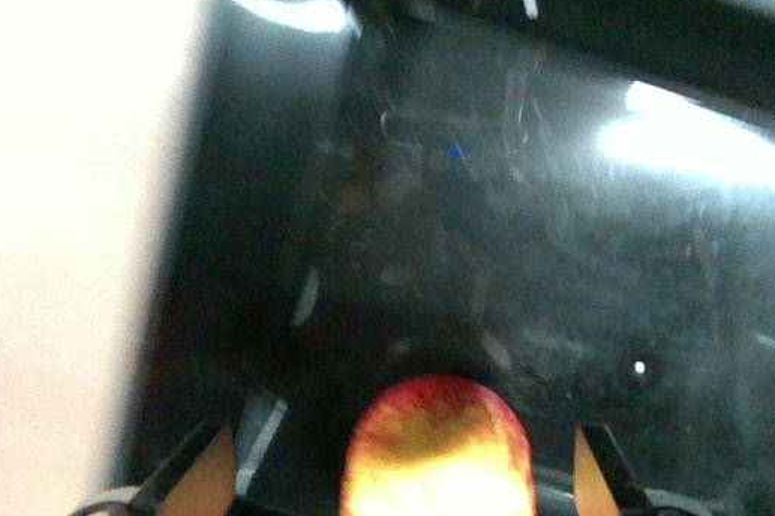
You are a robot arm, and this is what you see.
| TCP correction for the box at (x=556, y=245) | Right by 2.2 inches, then up by 2.1 inches |
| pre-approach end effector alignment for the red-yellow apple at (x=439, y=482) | Right by 0.4 inches, then down by 0.6 inches |
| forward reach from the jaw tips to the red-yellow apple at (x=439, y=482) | 0.6 inches |
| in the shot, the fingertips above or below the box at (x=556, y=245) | Below |
